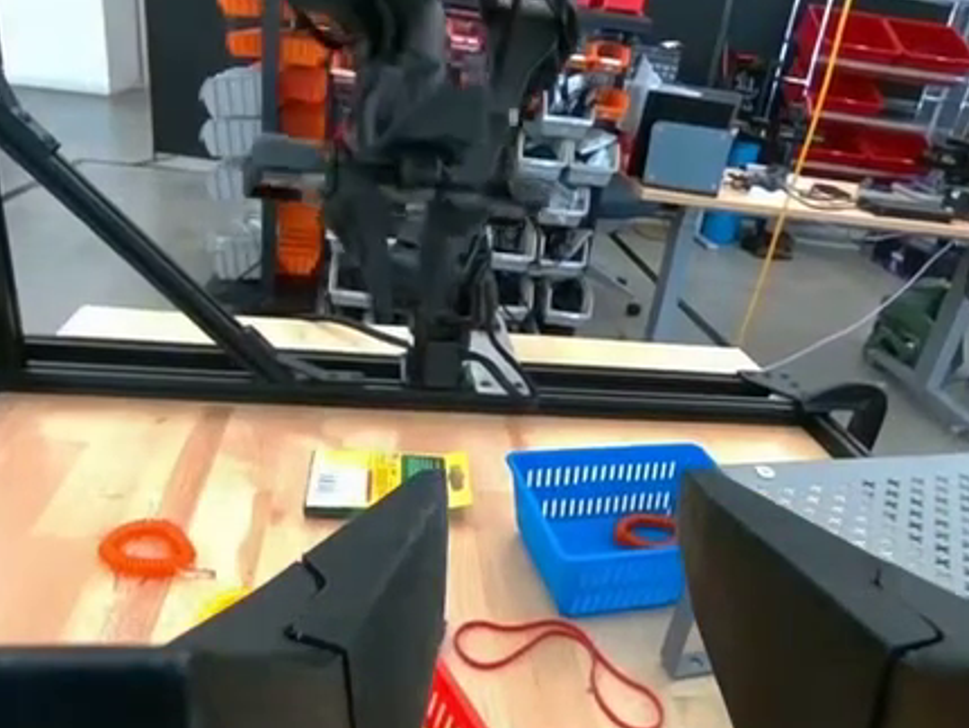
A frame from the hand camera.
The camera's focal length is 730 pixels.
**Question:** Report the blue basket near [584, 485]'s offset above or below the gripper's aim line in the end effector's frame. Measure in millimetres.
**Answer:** 202 down

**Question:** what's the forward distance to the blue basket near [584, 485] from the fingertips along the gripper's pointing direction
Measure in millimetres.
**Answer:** 363

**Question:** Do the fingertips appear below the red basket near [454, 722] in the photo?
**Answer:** No.

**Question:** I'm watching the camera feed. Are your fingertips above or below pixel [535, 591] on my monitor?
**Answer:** Above.

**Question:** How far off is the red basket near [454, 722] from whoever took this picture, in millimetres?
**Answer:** 309

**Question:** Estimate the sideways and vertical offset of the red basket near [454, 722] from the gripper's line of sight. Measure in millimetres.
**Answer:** 26 left / 193 down

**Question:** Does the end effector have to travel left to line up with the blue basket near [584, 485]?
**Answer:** No.

